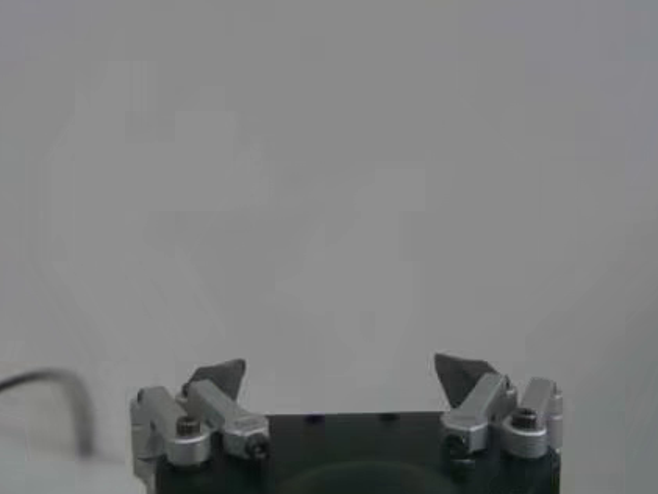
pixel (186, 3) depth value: 14.7 inches.
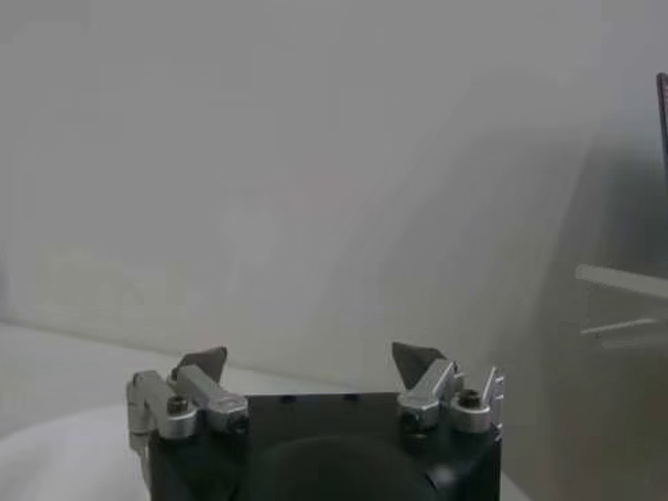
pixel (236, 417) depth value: 5.5 inches.
